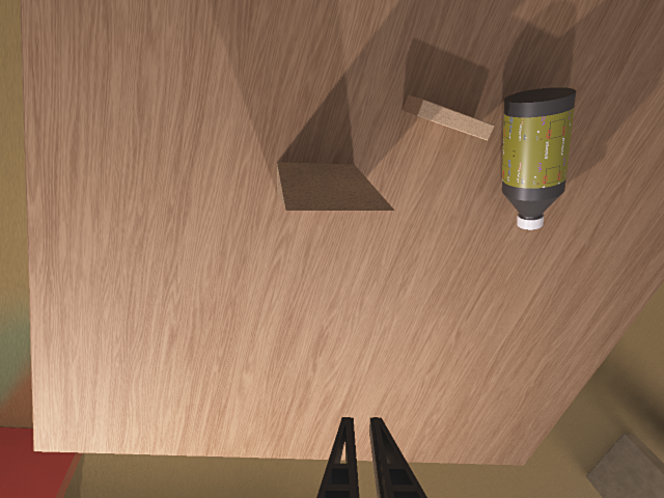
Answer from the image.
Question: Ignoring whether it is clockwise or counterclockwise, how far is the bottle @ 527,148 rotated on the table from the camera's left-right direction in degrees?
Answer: 79

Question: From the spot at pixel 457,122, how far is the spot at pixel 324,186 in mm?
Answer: 162

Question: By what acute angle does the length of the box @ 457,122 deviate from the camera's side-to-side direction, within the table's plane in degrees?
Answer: 18

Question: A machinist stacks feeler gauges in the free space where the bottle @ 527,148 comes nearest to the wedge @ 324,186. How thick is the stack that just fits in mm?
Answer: 173

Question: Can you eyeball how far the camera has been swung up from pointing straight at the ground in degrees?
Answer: 29

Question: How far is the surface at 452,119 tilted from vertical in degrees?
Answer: 90

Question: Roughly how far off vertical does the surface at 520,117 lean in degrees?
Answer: 26

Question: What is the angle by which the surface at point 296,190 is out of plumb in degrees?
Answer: 0

